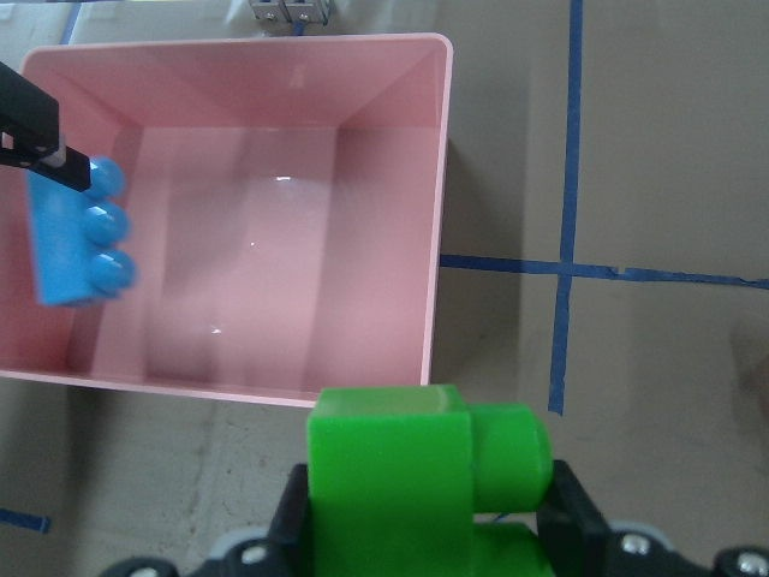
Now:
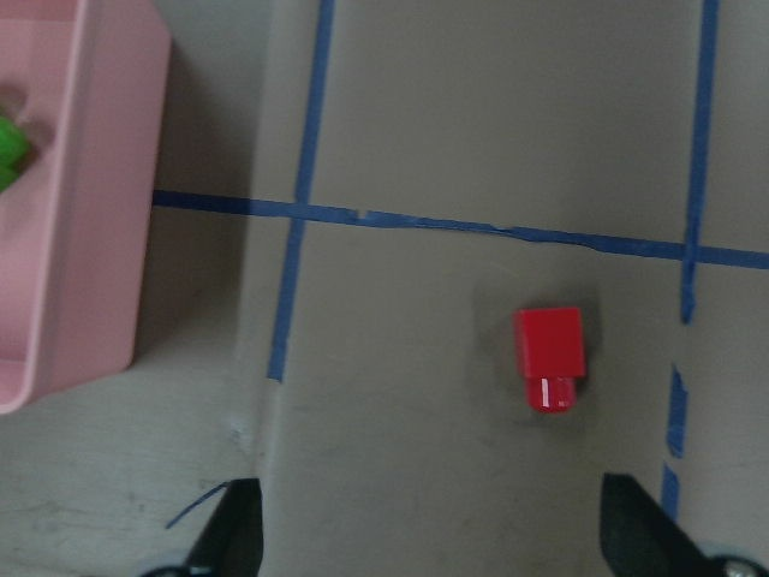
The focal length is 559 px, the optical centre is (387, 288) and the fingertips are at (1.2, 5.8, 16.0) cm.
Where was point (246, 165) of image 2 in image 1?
[516, 232]
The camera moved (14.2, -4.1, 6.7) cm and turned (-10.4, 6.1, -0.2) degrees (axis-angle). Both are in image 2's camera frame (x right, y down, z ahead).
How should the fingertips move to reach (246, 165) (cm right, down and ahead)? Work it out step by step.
Same point in image 1: (516, 232)
Lens distortion: small
With the camera's turn undone = (516, 232) rotated by (10.4, -6.1, 0.2) degrees = (458, 129)
Shift in x = 458 - 246 = 212 px
Pixels from centre = 458 - 387 = 71 px
Depth = (focal length · move right - pixels from centre · move ahead) / shift = (559 · 14.2 - 71 · 6.7) / 212 = (7937.8 - 475.7) / 212 = 7462.1 / 212 = 35.2 cm
Right of the camera = (x - centre x) · depth / focal length = (246 - 387) · 35.2 / 559 = -8.9 cm
Down from the camera = (y - centre y) · depth / focal length = (165 - 288) · 35.2 / 559 = -7.7 cm
Offset = (right, down, depth) - fingertips = (-8.9, -7.7, 35.2) - (1.2, 5.8, 16.0) = (-10.1, -13.5, 19.2) cm
If I closed now, would that point be between the fingertips? no
